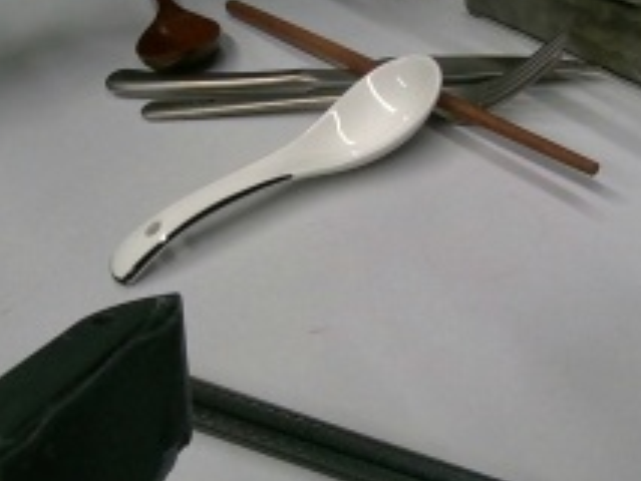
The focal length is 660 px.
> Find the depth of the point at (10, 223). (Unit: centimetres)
28.1 cm.
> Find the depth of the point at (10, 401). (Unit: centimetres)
6.5 cm.
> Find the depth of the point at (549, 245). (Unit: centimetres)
19.2 cm.
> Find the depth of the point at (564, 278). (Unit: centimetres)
18.1 cm.
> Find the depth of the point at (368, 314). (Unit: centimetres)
19.3 cm.
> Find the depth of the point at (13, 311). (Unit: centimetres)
24.0 cm.
